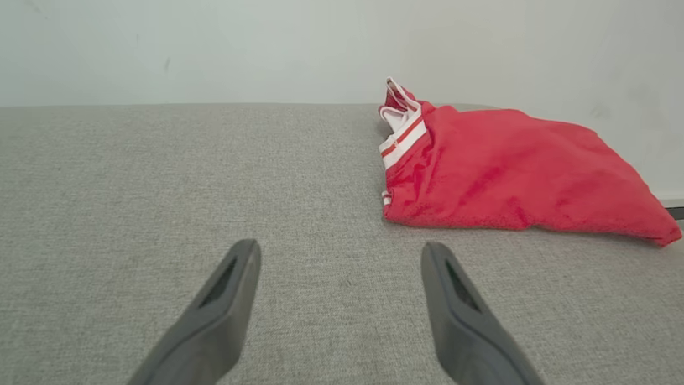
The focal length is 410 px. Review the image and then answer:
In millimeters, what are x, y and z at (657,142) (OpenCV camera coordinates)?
(613, -99, 788)

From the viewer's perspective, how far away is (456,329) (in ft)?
0.26

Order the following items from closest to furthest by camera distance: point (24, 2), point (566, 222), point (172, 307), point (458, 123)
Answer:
point (172, 307), point (566, 222), point (458, 123), point (24, 2)

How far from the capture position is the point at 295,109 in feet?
1.40

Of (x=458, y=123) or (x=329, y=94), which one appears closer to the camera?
(x=458, y=123)

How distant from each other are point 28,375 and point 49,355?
0.034ft

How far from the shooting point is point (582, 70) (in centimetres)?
69.2

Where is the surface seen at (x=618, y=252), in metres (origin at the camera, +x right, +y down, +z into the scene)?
(0.178, 0.039, 0.257)

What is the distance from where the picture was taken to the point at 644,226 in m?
0.26

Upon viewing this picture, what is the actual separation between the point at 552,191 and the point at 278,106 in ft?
0.92

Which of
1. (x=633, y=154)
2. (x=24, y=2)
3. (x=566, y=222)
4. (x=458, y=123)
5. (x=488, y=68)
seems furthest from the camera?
(x=633, y=154)

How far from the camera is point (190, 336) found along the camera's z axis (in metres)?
0.07

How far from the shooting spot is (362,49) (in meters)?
0.62

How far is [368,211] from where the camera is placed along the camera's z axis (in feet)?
0.87

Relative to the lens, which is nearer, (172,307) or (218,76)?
(172,307)

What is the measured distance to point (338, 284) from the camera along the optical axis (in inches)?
8.31

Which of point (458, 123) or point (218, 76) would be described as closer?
point (458, 123)

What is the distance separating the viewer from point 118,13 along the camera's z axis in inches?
21.84

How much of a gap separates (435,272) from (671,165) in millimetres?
981

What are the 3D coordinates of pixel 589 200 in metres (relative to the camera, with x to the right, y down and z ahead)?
(0.164, 0.005, 0.269)

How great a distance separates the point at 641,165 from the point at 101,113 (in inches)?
36.55

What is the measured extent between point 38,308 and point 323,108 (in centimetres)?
31.4

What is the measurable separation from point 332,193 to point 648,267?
20.8 centimetres
